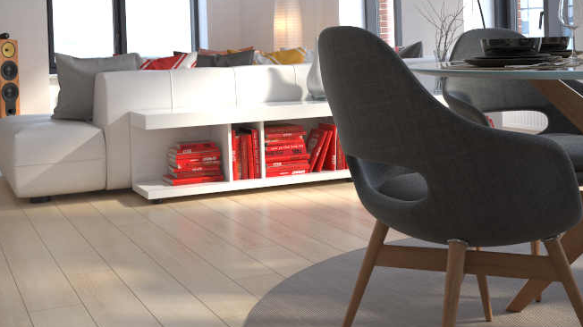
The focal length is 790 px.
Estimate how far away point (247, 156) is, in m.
4.688
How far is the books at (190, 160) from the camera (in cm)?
465.2
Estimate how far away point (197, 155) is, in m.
4.623
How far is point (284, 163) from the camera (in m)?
4.774
